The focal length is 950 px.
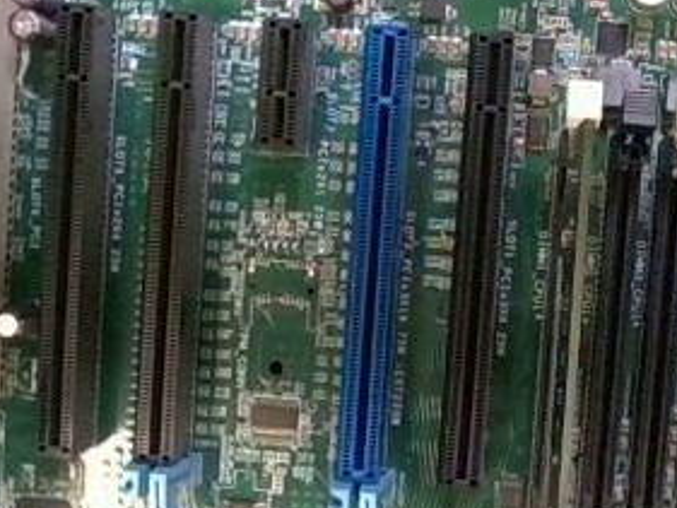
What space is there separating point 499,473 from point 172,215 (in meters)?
0.083

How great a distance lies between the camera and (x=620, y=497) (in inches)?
7.30

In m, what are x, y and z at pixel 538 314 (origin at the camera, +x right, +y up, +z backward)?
(0.041, -0.012, -0.190)

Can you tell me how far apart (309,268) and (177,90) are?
0.141 ft

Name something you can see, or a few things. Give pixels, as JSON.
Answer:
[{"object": "ram", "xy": [564, 340]}]

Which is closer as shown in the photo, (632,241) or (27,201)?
(632,241)

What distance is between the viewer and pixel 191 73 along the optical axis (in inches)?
7.48

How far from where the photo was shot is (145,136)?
20.1 centimetres

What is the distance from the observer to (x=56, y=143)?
7.78 inches

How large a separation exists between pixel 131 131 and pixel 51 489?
0.076m

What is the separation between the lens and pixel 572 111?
172mm

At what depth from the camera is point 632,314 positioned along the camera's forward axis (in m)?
0.186

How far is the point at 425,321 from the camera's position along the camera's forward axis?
0.194 meters

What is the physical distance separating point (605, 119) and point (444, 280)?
0.046m

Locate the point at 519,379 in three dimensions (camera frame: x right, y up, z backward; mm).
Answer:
(37, -26, -191)

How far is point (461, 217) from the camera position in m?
0.189
